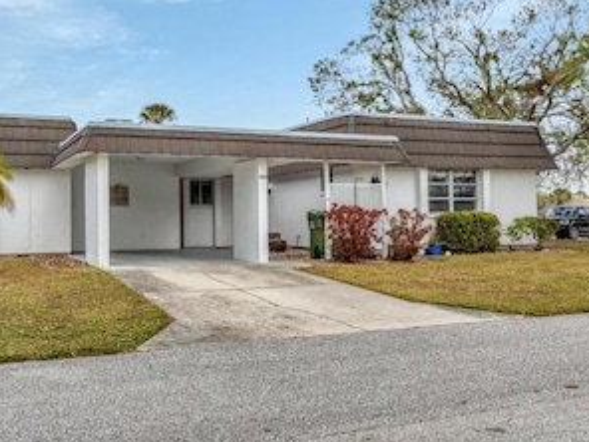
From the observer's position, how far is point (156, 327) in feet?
26.5

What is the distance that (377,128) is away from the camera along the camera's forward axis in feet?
62.2

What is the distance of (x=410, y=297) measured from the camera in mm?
10962

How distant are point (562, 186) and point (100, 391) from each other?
29720 mm

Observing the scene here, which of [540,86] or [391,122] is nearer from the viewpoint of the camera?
[391,122]

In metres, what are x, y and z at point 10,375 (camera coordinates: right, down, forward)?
(-2.52, 1.37, 5.86)

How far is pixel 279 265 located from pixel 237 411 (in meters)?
10.2

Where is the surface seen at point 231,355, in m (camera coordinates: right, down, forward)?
(-0.65, 1.35, 6.88)

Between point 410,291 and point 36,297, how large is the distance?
235 inches

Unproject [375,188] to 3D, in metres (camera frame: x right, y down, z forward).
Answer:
(2.02, -0.86, 18.06)

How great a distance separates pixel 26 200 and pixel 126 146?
537cm

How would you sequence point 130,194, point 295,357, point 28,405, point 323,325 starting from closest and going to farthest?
1. point 28,405
2. point 295,357
3. point 323,325
4. point 130,194

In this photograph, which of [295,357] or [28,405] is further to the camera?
[295,357]

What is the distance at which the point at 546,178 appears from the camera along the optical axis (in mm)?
29996

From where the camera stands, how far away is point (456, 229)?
18.9 meters

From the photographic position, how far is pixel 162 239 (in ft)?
68.1

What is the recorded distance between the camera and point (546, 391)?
576cm

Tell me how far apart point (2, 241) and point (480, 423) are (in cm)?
1531

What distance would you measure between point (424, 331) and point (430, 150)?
12.0 m

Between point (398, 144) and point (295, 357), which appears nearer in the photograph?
point (295, 357)

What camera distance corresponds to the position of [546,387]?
589 cm

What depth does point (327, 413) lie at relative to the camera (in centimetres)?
505

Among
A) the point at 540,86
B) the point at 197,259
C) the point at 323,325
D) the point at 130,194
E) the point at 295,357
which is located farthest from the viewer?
the point at 540,86
